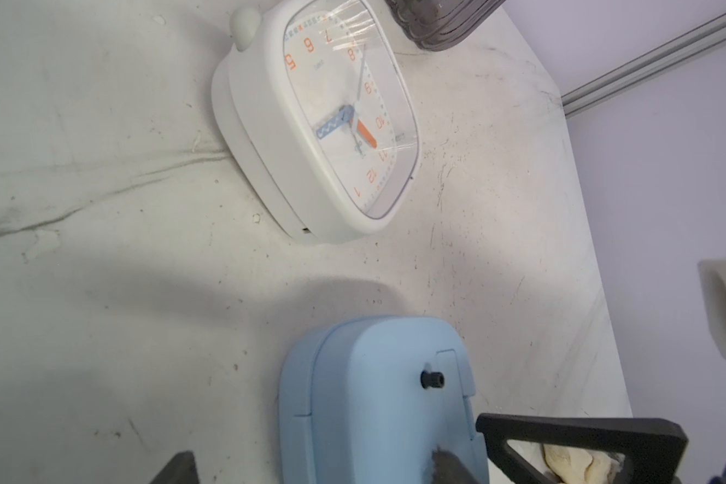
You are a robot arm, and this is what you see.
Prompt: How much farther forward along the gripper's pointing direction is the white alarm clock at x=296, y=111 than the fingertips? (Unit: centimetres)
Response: 7.0

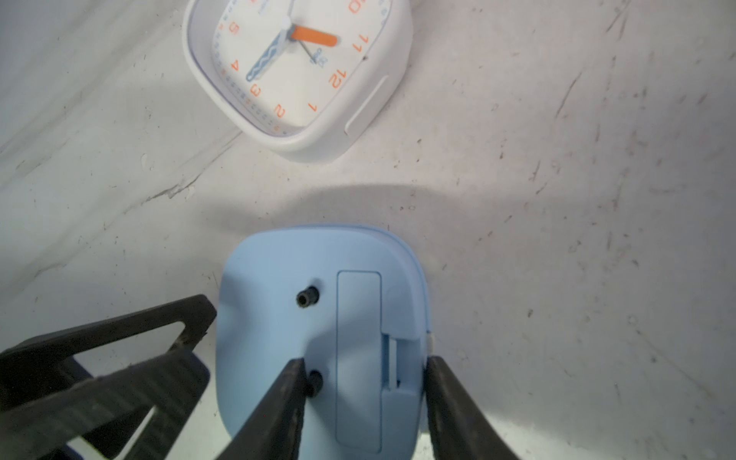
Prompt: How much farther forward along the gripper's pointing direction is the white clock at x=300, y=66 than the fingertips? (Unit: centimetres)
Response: 7.3

